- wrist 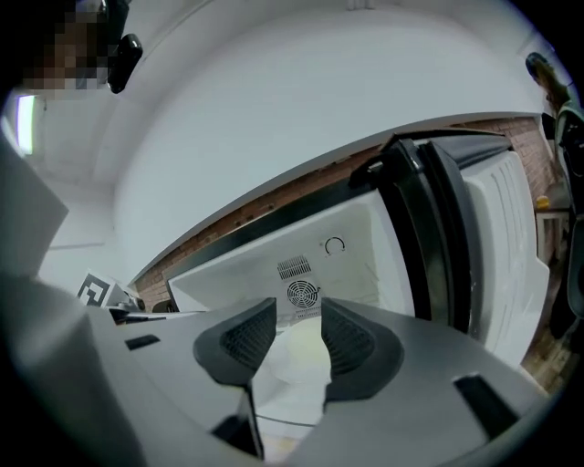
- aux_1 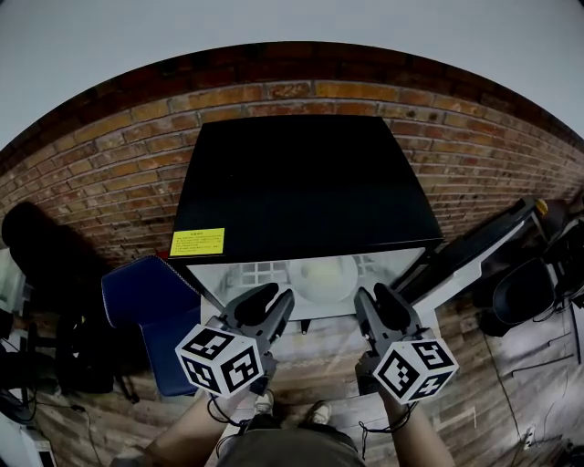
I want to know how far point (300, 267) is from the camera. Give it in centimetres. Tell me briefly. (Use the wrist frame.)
Point (300, 267) appears at a camera distance of 34.5 centimetres.

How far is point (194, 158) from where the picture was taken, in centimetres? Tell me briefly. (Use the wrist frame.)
The range from the camera to point (194, 158) is 54.2 centimetres.

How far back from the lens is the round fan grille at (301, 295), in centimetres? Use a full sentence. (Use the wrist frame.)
From where the picture was taken, the round fan grille at (301, 295) is about 34.0 centimetres away.

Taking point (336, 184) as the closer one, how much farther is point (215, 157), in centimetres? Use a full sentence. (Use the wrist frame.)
The depth of point (215, 157) minus the depth of point (336, 184) comes out to 39.3 centimetres.

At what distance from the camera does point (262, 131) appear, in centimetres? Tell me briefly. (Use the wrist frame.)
The range from the camera to point (262, 131) is 44.7 centimetres.

